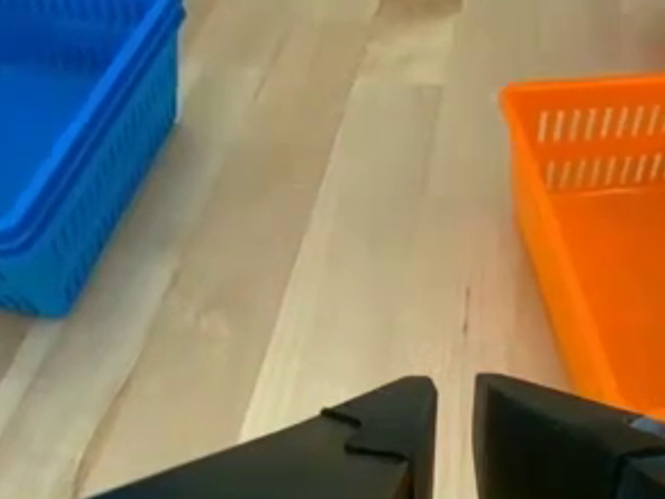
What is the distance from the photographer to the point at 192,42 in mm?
443

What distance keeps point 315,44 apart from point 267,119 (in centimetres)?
7.3

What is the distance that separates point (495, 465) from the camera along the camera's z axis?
0.087 meters

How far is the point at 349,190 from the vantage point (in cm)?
35.8

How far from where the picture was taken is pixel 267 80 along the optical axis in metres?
0.417

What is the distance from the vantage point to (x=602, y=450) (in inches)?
2.41

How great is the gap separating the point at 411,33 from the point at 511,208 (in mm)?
154

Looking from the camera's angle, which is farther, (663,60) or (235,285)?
(663,60)

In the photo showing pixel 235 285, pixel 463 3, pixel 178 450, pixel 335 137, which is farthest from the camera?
pixel 463 3

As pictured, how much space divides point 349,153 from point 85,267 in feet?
0.454

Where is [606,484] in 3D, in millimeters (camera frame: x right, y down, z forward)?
(23, 20, 59)

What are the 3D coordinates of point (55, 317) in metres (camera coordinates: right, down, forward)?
(-0.114, 0.028, 0.311)

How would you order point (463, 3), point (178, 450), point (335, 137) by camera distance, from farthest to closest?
point (463, 3) → point (335, 137) → point (178, 450)

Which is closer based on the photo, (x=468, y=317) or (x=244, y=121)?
(x=468, y=317)

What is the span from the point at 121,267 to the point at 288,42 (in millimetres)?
185

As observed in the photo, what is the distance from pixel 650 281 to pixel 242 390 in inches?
7.07

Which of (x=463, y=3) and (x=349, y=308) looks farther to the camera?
(x=463, y=3)

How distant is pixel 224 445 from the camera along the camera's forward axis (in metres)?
0.271

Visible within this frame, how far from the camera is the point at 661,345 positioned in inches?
11.46

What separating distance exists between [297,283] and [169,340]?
0.191 ft

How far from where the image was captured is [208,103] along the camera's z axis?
404 mm

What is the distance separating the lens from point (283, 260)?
32.9 centimetres

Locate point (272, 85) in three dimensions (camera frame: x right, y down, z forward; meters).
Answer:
(-0.032, -0.090, 0.414)
